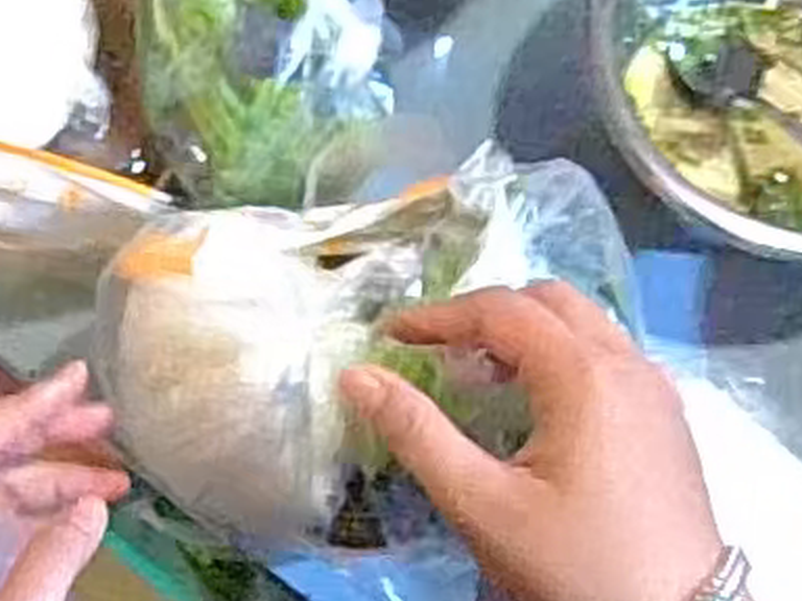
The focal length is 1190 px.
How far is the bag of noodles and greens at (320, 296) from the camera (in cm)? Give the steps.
Endpoints: (95, 334), (634, 334)
True span: about 19.7 cm
Apparent span = 634 - 95 = 539 px
Depth = focal length * true span / apparent span = 1190 * 19.7 / 539 = 43.5 cm
